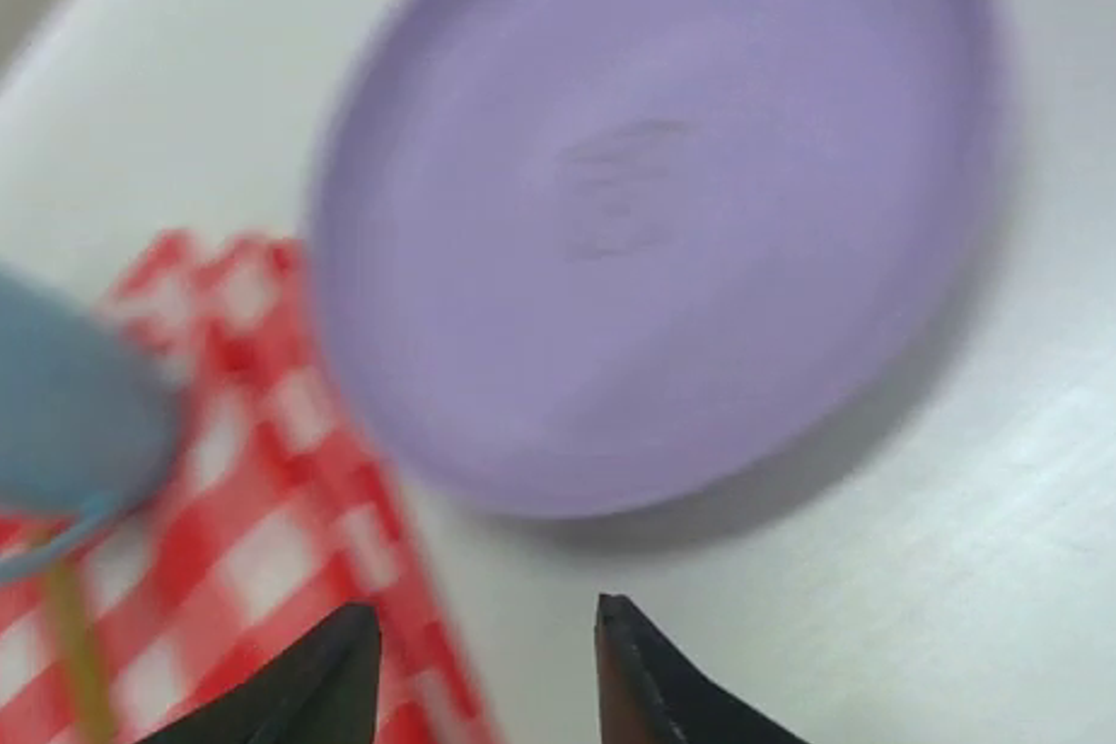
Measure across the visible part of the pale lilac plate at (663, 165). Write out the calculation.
Actual size ≈ 19.5 cm
Edge pixels: (310, 213), (981, 213)
Size in the image = 981 - 310 = 671 px
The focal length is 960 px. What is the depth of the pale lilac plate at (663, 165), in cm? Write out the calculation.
Distance = focal length * actual size / size in the image = 960 * 19.5 / 671 = 27.9 cm
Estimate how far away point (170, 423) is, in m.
0.340
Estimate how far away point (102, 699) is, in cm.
32.7
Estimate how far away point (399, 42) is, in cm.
31.0
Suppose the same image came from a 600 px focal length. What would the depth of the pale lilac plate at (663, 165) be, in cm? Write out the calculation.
Distance = focal length * actual size / size in the image = 600 * 19.5 / 671 = 17.4 cm
